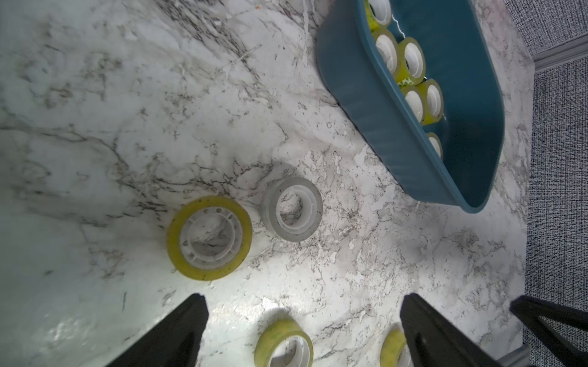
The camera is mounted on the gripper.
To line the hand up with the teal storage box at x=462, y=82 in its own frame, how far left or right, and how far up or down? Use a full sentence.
In the gripper's own frame, pointing the fingers straight at the teal storage box at x=462, y=82 calls for a shift of 7.6 inches right and 3.2 inches up.
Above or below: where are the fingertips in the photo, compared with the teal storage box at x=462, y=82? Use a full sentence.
In the photo, the fingertips are below the teal storage box at x=462, y=82.
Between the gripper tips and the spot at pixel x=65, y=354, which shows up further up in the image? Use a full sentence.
In the image, the gripper tips appear further up.
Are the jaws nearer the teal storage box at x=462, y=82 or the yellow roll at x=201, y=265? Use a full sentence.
Weighing the teal storage box against the yellow roll at x=201, y=265, the one closer to the hand is the yellow roll.
